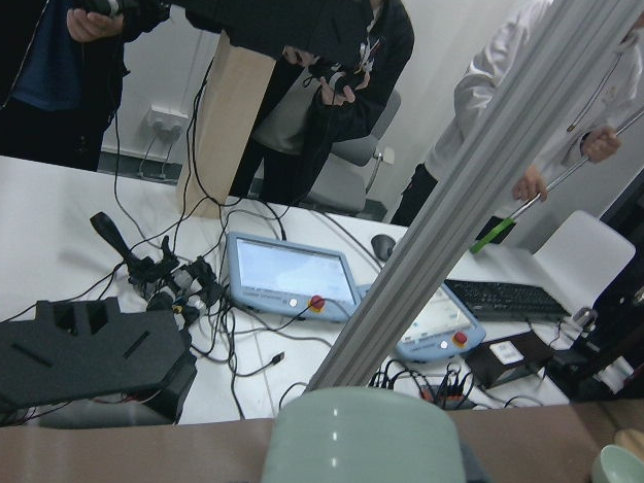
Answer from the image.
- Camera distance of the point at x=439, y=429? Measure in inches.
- 5.6 in
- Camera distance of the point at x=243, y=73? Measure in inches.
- 36.9 in
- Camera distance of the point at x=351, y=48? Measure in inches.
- 38.7 in
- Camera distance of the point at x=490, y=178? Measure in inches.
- 17.7 in
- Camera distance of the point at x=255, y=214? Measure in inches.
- 49.9 in
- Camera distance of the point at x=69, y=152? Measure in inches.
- 53.3 in
